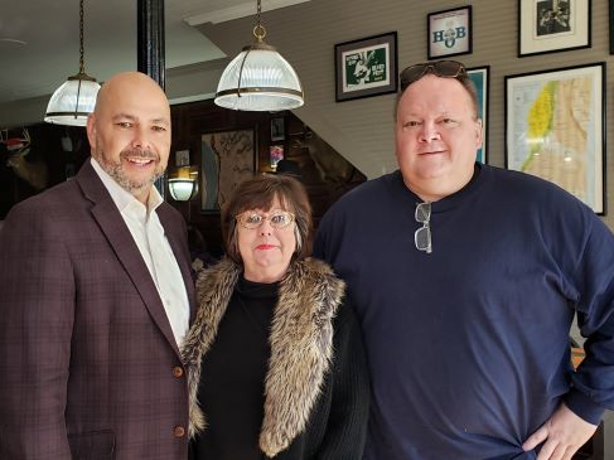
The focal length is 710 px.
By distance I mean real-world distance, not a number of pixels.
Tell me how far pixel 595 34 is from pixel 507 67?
0.55 m

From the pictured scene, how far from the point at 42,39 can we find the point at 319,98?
3439 mm

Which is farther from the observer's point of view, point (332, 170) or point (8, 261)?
point (332, 170)

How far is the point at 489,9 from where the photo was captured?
15.3ft

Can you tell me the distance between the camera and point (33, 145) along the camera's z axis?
1104 centimetres

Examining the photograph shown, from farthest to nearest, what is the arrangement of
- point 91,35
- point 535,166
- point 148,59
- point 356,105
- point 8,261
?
point 91,35
point 356,105
point 535,166
point 148,59
point 8,261

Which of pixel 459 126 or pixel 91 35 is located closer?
pixel 459 126

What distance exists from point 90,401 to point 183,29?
238 inches

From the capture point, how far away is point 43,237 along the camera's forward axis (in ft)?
4.84

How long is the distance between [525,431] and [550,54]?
3.26 m

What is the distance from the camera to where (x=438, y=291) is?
5.56ft

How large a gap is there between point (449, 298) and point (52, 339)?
2.94 feet

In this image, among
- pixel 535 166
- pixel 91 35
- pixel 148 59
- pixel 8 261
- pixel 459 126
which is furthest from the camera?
pixel 91 35

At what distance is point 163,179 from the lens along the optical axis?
3071 millimetres

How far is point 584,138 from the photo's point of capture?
4280mm

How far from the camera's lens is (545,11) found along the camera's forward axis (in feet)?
14.5

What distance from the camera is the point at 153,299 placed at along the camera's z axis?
5.29 ft

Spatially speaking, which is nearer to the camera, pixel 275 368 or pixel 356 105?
pixel 275 368

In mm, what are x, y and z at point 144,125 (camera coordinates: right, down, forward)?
(-406, -261, 1749)

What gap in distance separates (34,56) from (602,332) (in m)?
7.62

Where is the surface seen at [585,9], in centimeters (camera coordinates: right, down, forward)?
(164, -131, 429)

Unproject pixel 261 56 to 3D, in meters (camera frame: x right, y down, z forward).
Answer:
(-0.23, -0.86, 3.49)

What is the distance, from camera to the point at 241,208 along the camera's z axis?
177 centimetres
